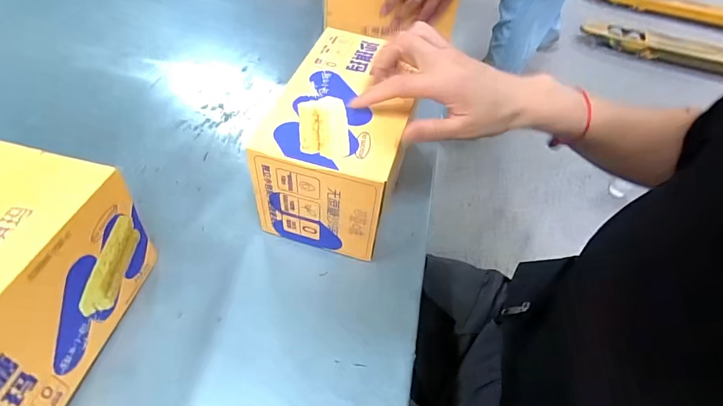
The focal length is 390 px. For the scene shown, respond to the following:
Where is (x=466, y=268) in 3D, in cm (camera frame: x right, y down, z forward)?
(14.7, 9.2, 55.1)

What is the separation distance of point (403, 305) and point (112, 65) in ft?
1.833

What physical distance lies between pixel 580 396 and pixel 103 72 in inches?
28.93

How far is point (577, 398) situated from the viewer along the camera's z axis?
1.207ft

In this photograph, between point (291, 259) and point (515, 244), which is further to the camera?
point (515, 244)

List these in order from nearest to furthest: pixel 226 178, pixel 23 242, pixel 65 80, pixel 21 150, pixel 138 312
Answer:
pixel 23 242 → pixel 21 150 → pixel 138 312 → pixel 226 178 → pixel 65 80

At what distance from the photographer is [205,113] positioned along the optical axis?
1.759 feet

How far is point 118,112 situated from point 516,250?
104.2 centimetres

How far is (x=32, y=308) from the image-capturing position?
0.256m

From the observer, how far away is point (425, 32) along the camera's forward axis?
34.0 centimetres

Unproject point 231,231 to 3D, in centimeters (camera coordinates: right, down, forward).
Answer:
(-14.6, 3.2, 43.1)

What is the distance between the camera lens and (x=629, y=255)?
38.4cm

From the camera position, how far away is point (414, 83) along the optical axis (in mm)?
342

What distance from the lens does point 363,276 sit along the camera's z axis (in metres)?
0.409

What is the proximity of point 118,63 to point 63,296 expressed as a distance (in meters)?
0.446

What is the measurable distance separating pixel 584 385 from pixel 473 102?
0.928 ft

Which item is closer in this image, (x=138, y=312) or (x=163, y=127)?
(x=138, y=312)

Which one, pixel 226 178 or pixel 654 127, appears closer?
pixel 654 127

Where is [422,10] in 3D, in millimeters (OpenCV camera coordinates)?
(96, -304, 615)

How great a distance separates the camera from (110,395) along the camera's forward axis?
31.4 cm

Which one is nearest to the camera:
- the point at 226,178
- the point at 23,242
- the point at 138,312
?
the point at 23,242

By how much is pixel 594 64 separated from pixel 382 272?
1996 mm

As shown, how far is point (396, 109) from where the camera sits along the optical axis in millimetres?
378
